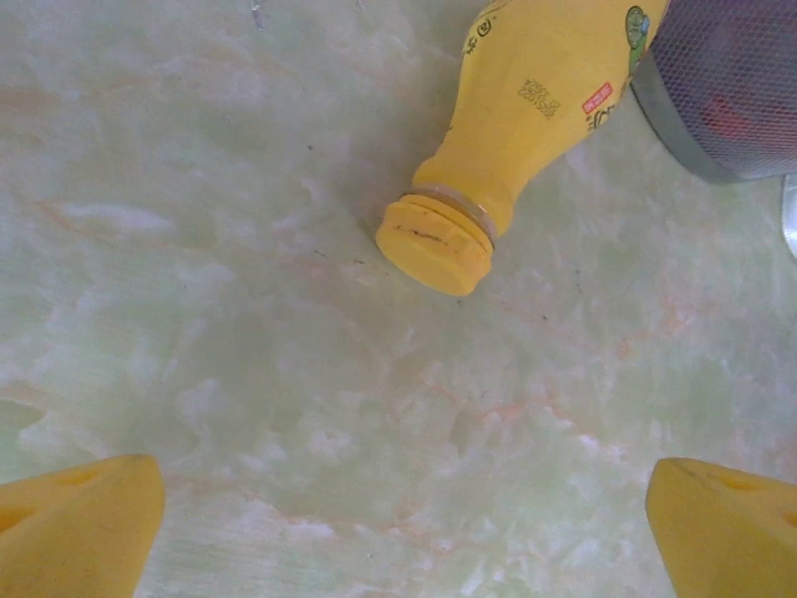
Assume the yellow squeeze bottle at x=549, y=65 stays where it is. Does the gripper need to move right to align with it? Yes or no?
yes
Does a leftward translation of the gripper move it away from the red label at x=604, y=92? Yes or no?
yes
